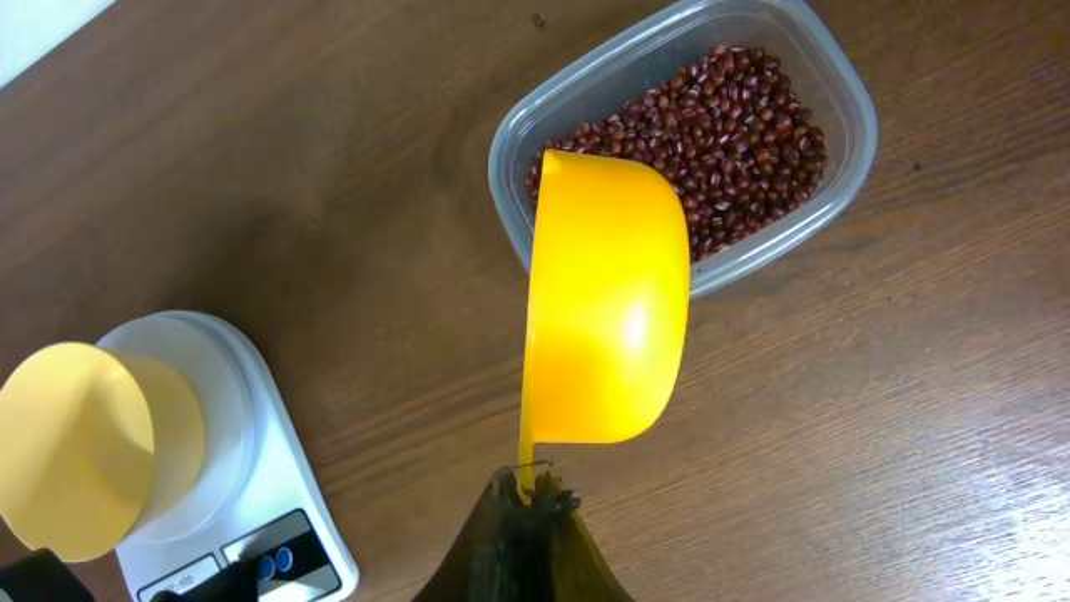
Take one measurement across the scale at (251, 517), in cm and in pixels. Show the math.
Real size ≈ 15.5 cm
Edges: (215, 318), (237, 560)
Size in the image = √((237 - 215)² + (560 - 318)²) = 243 px
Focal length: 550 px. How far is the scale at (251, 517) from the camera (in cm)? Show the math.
Distance from the camera = focal length × real size / size in the image = 550 × 15.5 / 243 = 35.1 cm
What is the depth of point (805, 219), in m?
0.224
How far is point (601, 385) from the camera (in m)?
0.098
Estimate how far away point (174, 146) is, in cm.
40.5
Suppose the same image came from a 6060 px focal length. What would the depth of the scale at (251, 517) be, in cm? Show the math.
Distance from the camera = focal length × real size / size in the image = 6060 × 15.5 / 243 = 386.5 cm
